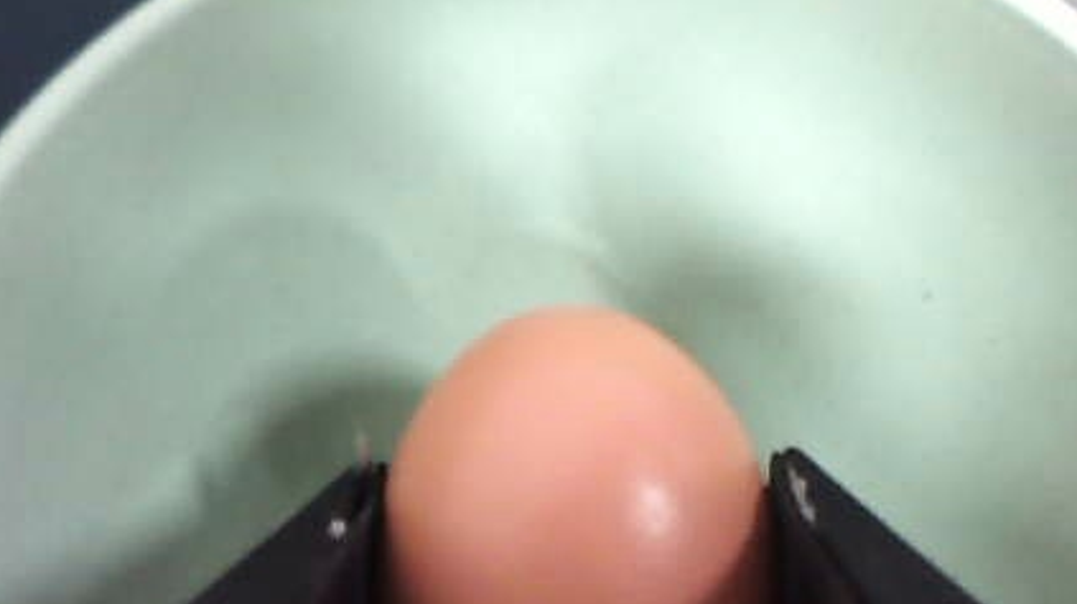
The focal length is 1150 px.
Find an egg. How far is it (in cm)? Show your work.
Pixel: (574, 572)
Opposite edges: (383, 568), (770, 568)
Apparent span = 770 - 383 = 387 px
Actual span ≈ 3.7 cm
Distance = focal length × actual span / apparent span = 1150 × 3.7 / 387 = 11.0 cm
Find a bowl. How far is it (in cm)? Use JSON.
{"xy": [734, 103], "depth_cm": 13.4}
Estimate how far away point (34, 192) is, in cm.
10.7
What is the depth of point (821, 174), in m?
0.136
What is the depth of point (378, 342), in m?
0.147
